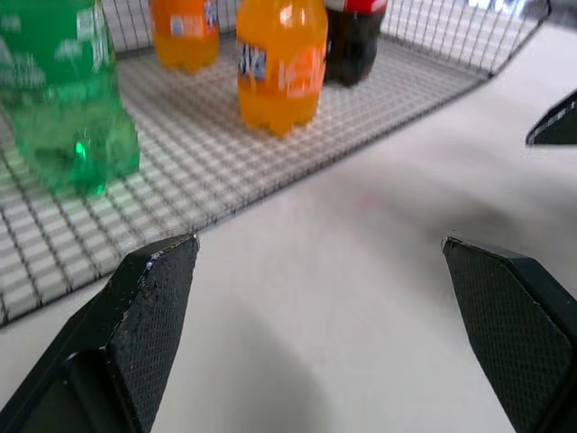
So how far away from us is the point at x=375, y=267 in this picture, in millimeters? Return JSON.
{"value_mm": 183}
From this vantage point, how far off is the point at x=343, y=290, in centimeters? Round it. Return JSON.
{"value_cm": 17}
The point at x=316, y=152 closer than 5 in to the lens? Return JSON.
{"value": false}
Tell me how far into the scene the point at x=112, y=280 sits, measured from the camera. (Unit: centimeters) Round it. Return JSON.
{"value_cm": 7}
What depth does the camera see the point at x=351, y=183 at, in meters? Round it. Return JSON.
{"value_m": 0.23}
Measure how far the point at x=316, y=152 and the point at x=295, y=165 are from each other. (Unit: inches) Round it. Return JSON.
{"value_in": 1}
